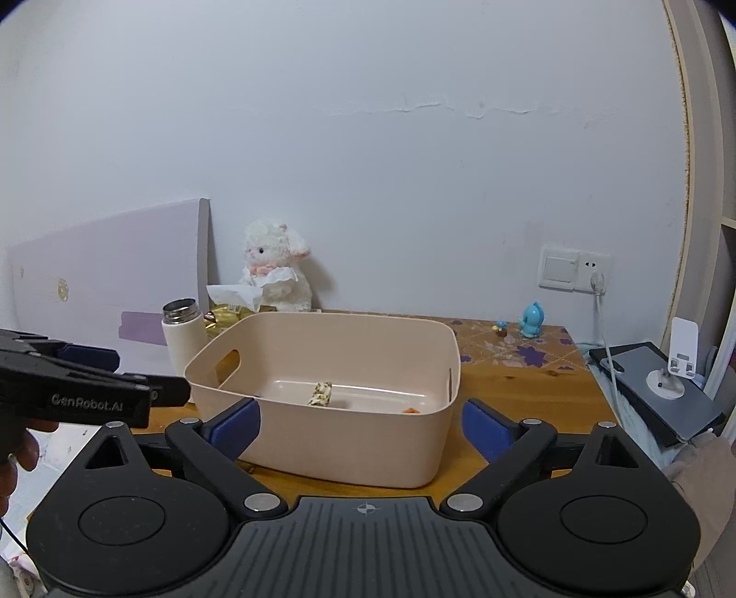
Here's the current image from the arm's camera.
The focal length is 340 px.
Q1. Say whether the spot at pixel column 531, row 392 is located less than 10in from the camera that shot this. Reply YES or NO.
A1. NO.

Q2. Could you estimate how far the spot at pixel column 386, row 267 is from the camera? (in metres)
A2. 0.744m.

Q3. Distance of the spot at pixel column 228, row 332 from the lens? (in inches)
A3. 17.3in.

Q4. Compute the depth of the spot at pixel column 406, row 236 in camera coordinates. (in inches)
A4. 27.8in.

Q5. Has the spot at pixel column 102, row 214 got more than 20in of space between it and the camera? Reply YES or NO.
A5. YES.

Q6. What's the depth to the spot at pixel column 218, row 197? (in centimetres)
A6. 76.0cm.

